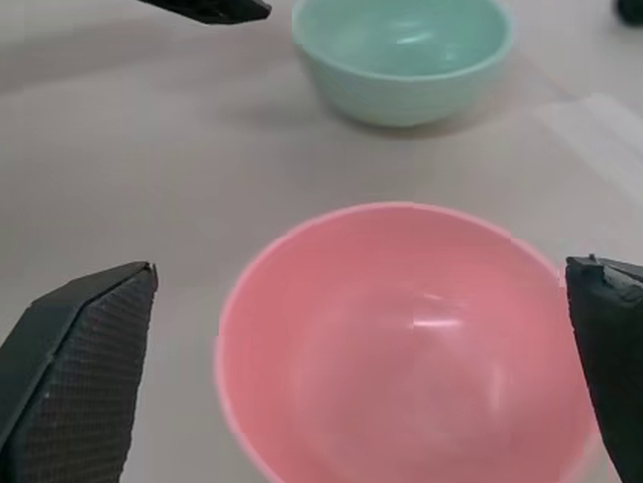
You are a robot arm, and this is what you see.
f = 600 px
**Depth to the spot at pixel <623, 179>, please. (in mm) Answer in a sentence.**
The range from the camera to the spot at pixel <623, 179> is 337mm.

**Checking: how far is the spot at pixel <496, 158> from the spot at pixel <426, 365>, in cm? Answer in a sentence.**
The spot at pixel <426, 365> lies at a distance from the spot at pixel <496, 158> of about 14.5cm.

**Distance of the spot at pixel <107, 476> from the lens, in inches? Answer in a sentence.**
The distance between the lens and the spot at pixel <107, 476> is 3.1in.

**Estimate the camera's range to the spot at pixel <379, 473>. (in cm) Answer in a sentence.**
The spot at pixel <379, 473> sits 23.1cm from the camera.

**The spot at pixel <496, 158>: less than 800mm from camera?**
yes

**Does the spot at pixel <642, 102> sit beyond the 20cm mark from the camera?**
yes

